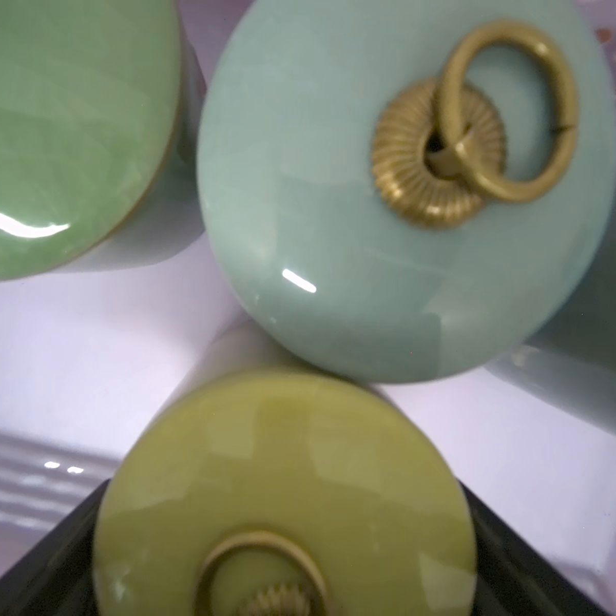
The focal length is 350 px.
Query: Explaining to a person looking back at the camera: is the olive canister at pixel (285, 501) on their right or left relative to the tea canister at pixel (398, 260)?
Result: Right
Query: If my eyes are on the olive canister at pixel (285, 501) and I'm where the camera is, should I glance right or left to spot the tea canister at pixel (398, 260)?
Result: Right
